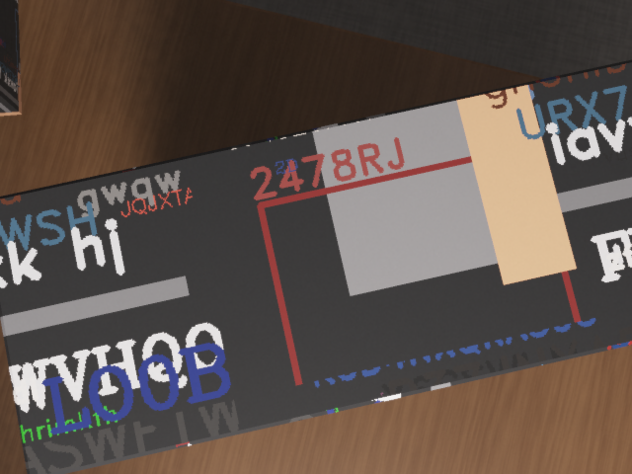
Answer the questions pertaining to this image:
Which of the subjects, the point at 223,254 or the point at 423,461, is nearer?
the point at 223,254

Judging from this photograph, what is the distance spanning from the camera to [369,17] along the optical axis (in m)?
1.194

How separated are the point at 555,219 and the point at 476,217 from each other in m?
0.017

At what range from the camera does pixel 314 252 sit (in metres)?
0.186

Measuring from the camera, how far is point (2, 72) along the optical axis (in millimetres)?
382

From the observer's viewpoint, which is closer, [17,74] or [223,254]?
[223,254]

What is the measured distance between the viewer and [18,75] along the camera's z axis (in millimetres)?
404

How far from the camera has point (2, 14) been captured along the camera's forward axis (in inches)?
15.30

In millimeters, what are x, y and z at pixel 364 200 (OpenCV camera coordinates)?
(10, -8, 188)

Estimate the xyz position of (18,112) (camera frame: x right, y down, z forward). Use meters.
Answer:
(-0.134, -0.056, 0.401)

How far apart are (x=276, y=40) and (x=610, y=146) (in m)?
0.246

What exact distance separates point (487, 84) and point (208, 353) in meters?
0.264

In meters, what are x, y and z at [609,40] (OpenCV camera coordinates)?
(0.391, -0.261, 1.190)

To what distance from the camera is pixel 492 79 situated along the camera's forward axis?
40.9cm

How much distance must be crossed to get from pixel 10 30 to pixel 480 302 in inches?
11.51

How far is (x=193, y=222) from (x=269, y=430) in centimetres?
21.7

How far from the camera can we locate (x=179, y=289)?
0.185 metres

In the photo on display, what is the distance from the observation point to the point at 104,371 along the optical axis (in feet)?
0.599

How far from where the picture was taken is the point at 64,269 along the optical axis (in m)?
0.186

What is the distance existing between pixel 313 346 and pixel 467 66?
0.257 meters
